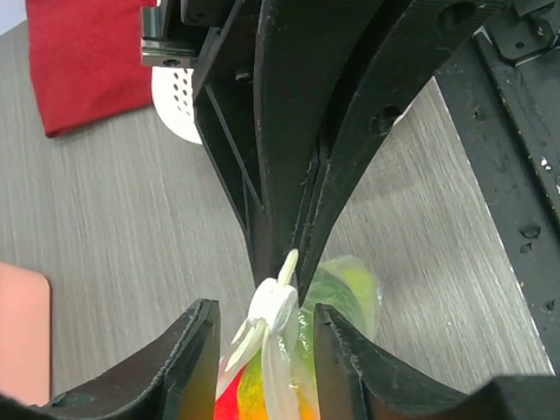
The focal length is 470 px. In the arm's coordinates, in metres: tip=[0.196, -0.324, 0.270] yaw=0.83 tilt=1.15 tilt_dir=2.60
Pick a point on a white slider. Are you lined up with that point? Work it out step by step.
White slider: pixel (275, 307)
Where the gripper would land if it went straight down: (265, 312)
Gap right in the image: about 0.006 m
Gap up in the image: about 0.000 m
Image right, in the arm's axes = (cos(yaw), sin(yaw)) = (cos(0.83), sin(0.83)) = (0.675, 0.738)
Image up, in the arm's axes = (-sin(yaw), cos(yaw)) = (-0.738, 0.675)
Move = gap right * image right + gap up * image up = 0.006 * (0.675, 0.738) + 0.000 * (-0.738, 0.675) = (0.004, 0.004) m
Goal = tip + move = (0.196, -0.324) + (0.004, 0.004) = (0.200, -0.320) m
Length of the move = sqrt(0.004^2 + 0.004^2) = 0.006 m
Lined up (within 0.02 m)? 0.006 < 0.02, so yes
